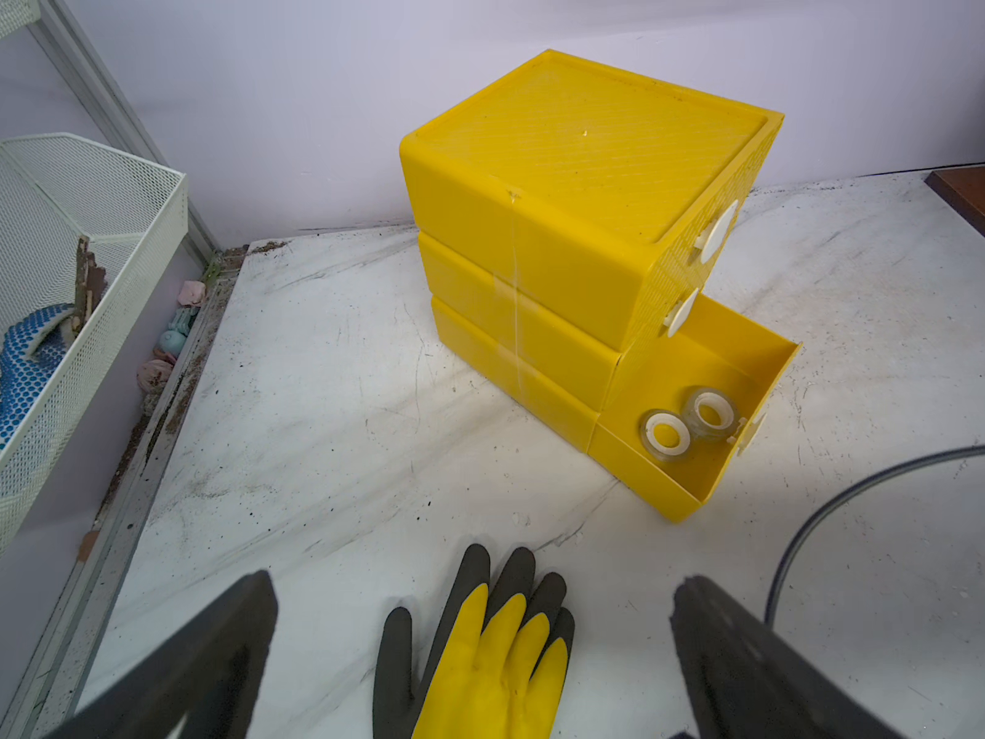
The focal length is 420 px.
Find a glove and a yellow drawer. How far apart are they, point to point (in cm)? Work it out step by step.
Glove: at (482, 696), depth ≈ 28.0 cm
Yellow drawer: at (581, 173), depth ≈ 26.9 cm
Gap across the image ≈ 33.2 cm
Depth gap = 28.0 - 26.9 = 1.1 cm
Straight-line distance = sqrt(gap across the image^2 + depth gap^2) = sqrt(33.2^2 + 1.1^2) = 33.2 cm
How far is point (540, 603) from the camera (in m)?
0.309
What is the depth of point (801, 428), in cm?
39.7
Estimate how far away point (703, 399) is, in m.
0.402
